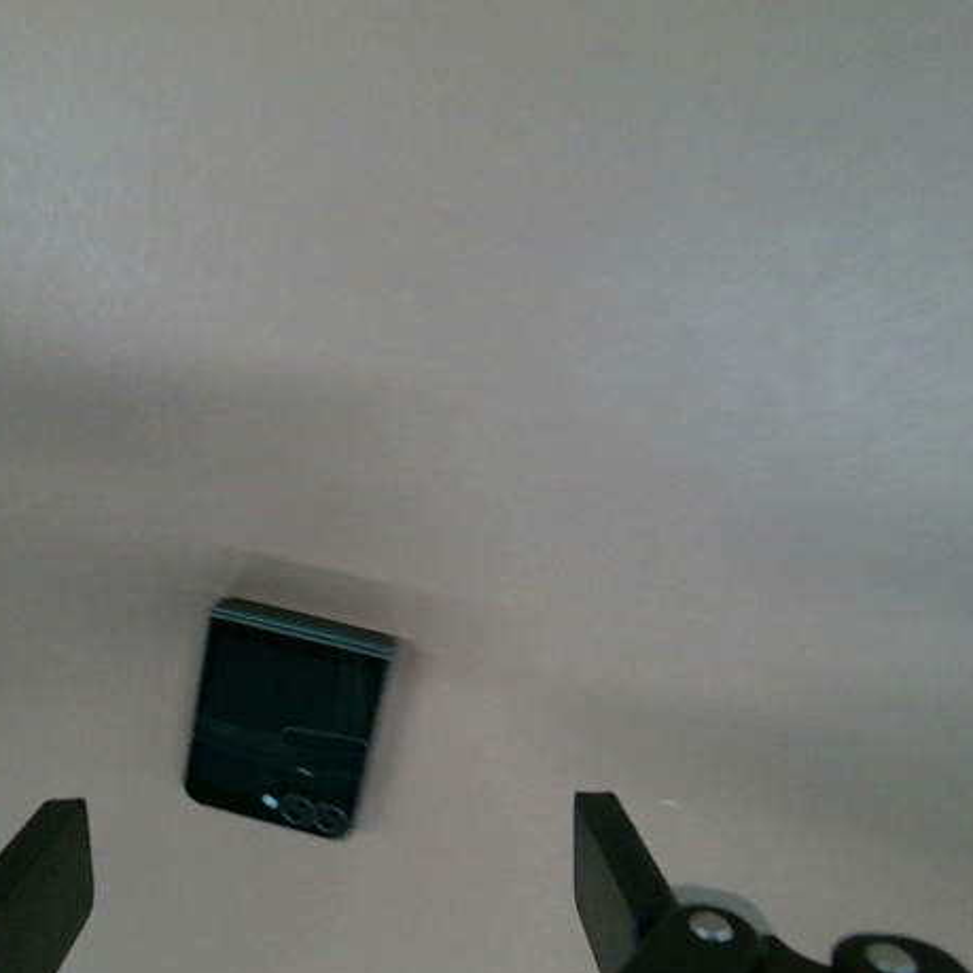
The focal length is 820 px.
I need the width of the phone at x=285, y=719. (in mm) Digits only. 68
